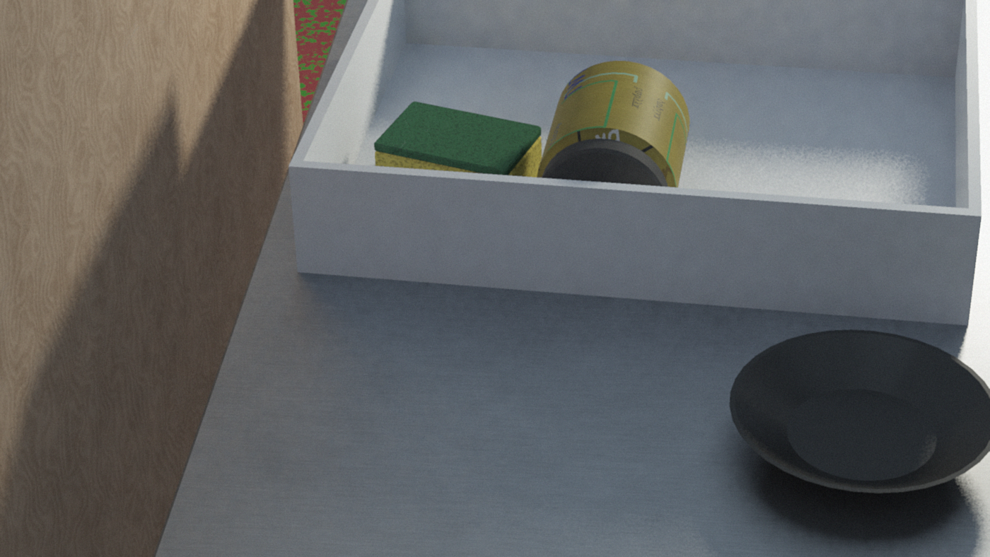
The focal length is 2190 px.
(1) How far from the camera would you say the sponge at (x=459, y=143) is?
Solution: around 138 centimetres
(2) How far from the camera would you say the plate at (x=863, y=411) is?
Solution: around 120 centimetres
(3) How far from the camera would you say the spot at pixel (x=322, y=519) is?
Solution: around 114 centimetres
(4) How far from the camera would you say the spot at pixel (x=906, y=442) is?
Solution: around 117 centimetres
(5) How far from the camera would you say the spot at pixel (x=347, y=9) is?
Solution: around 162 centimetres
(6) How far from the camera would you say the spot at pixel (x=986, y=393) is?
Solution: around 118 centimetres
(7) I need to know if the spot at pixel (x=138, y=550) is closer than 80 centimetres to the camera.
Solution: no
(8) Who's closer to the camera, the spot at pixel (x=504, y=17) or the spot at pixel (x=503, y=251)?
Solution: the spot at pixel (x=503, y=251)
